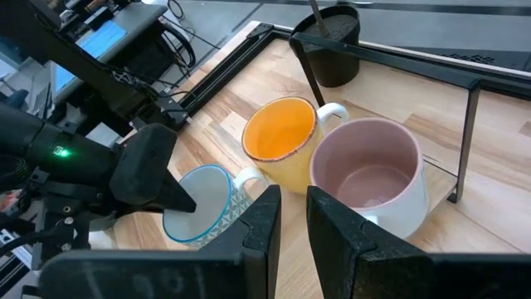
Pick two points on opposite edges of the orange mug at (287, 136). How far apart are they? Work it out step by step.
Actual size ≈ 9.2 cm
Opposite edges: (267, 175), (307, 100)
Size in the image = √((307 − 267)² + (175 − 100)²) = 85 px
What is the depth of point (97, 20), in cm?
137.3
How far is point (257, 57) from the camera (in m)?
0.756
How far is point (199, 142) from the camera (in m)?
0.643
